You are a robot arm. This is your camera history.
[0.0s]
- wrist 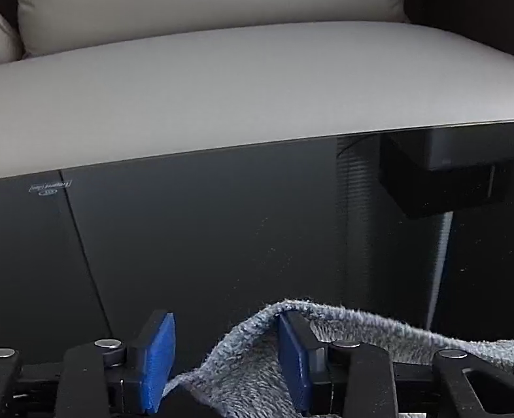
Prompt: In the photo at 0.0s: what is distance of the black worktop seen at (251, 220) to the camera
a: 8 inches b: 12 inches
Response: b: 12 inches

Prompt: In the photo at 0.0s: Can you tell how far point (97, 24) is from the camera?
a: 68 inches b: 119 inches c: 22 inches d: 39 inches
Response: d: 39 inches

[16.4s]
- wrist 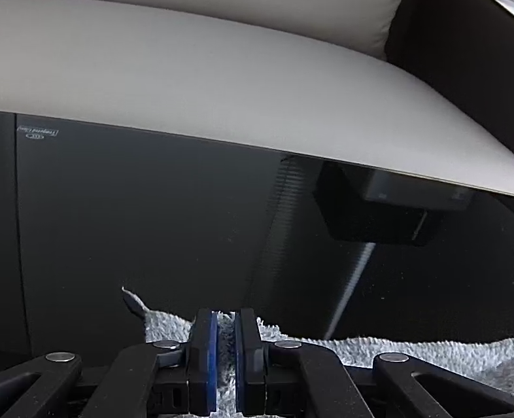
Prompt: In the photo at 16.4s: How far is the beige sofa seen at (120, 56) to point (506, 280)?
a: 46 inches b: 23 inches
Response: b: 23 inches

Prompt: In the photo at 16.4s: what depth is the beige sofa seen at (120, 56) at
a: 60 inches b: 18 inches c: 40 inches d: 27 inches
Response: d: 27 inches

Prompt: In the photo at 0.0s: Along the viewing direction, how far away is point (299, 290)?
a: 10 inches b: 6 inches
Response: a: 10 inches

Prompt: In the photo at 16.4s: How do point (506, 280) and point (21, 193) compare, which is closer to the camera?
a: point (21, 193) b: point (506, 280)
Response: a: point (21, 193)

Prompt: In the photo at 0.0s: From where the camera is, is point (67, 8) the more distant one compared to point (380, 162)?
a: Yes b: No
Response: a: Yes

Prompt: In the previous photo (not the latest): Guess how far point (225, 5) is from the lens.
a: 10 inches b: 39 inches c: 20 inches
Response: b: 39 inches

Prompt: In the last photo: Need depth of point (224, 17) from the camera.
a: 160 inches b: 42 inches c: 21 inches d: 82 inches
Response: b: 42 inches

